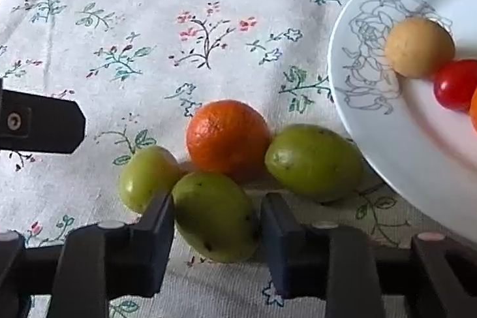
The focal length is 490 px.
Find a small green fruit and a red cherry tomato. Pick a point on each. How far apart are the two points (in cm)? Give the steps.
Small green fruit: pixel (312, 162), depth ≈ 16.6 cm
Red cherry tomato: pixel (457, 79), depth ≈ 17.8 cm
Difference in the image plane ≈ 7.0 cm
Depth difference = 17.8 - 16.6 = 1.2 cm
Total distance = √(difference in the image plane² + depth difference²) = √(7.0² + 1.2²) = 7.1 cm
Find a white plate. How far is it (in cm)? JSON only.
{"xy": [421, 147], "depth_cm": 17.0}
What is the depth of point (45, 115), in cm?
14.4
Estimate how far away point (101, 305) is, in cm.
6.8
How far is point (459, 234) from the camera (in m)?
0.147
